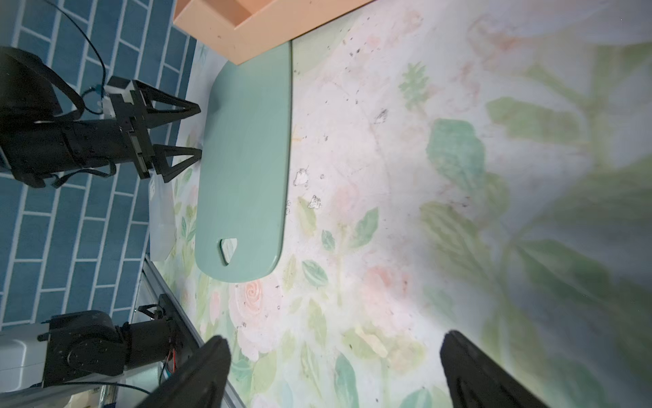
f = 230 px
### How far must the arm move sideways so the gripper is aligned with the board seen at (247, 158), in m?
left by 0.112

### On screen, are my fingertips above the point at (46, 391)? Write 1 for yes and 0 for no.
1

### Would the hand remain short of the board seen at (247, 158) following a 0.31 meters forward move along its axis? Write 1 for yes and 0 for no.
0

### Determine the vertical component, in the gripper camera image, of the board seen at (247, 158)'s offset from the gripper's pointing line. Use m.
up by 0.006

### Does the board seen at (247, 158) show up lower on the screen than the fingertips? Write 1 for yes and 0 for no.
0

